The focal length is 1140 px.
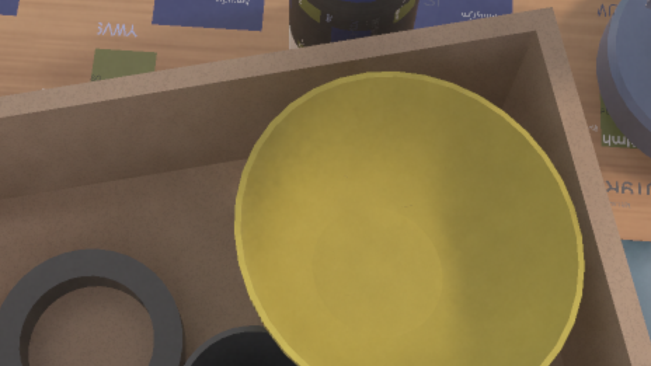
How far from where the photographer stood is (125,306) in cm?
66.5

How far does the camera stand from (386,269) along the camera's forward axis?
1.970 feet

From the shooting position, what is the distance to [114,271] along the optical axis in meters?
0.65

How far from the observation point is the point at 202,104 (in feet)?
2.00

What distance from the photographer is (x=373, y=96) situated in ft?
1.92

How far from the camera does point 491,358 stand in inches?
22.43

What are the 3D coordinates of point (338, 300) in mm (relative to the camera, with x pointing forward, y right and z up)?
(587, 7, -61)

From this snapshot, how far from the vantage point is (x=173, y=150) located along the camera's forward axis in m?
0.66

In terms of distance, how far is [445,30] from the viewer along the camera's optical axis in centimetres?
60.1
